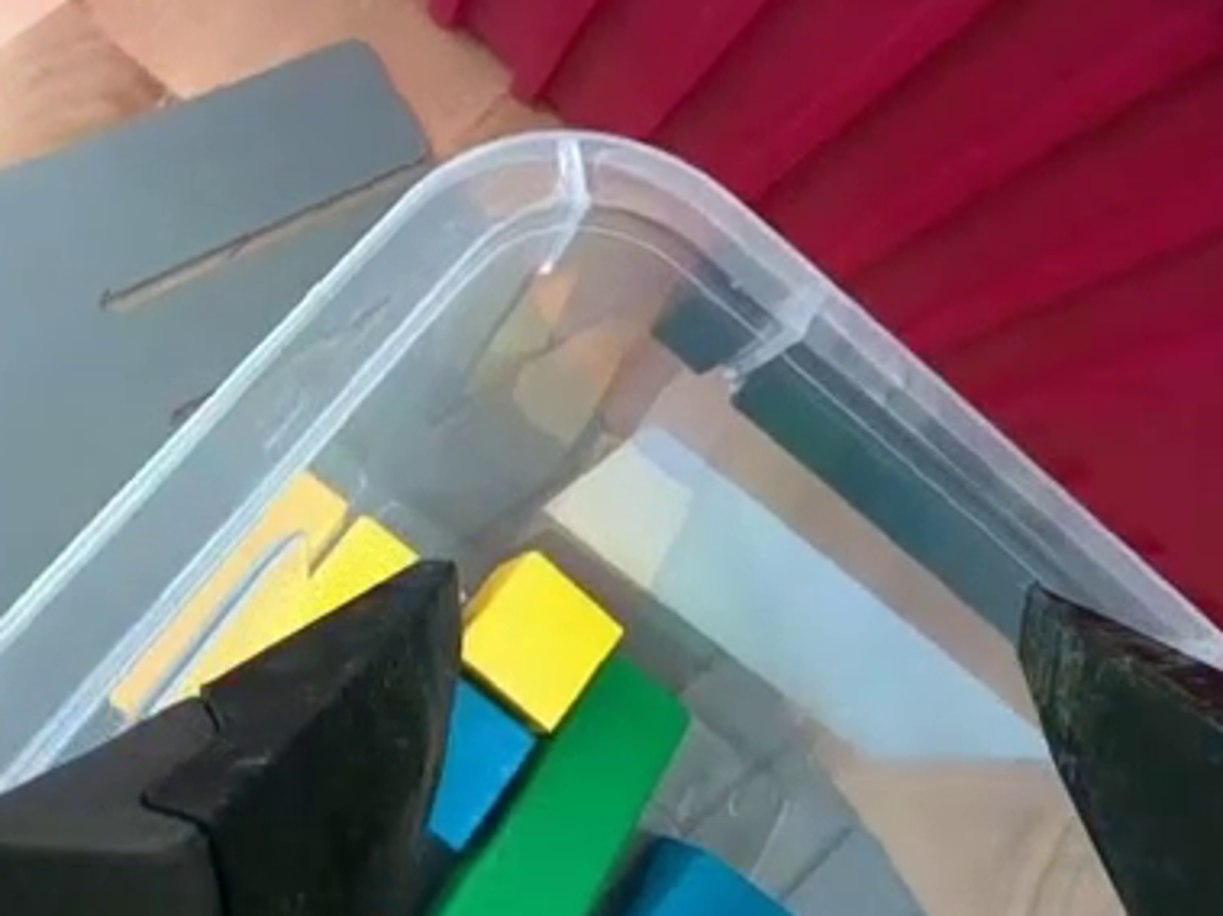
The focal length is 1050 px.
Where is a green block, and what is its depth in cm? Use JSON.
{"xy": [530, 885], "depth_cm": 22.7}
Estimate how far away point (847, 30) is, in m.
0.204
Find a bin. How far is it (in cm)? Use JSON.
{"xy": [714, 411], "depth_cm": 17.3}
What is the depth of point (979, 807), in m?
0.331
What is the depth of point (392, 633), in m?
0.089
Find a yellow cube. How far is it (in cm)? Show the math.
Location: (543, 630)
Edges: (479, 590), (588, 681)
Span in pixels = √((588 - 479)² + (681 - 590)²) = 142 px
True span ≈ 3.2 cm
Distance from the camera = focal length × true span / span in pixels = 1050 × 3.2 / 142 = 23.7 cm
